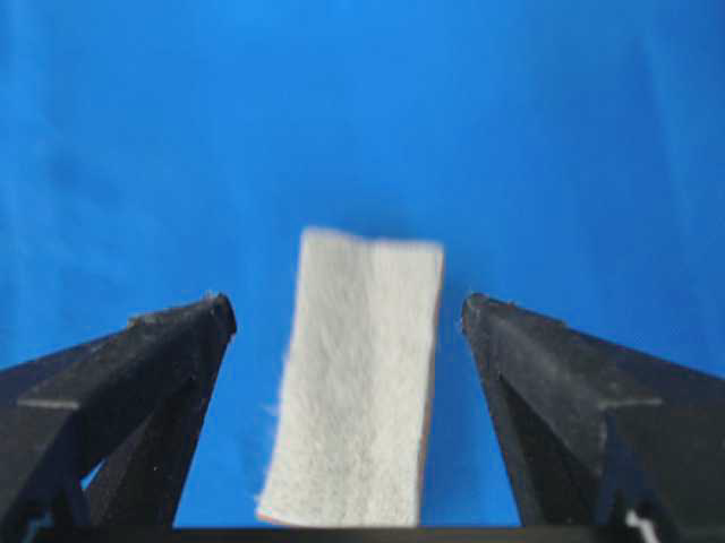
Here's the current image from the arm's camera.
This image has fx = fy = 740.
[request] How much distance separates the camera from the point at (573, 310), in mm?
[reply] 294 millimetres
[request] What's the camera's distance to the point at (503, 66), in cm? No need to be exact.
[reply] 32 centimetres
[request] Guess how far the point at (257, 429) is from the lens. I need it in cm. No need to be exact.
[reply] 28 centimetres
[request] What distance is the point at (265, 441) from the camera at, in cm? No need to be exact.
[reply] 28 centimetres
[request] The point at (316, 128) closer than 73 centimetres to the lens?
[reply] yes
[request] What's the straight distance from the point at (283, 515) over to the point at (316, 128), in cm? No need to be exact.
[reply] 16 centimetres
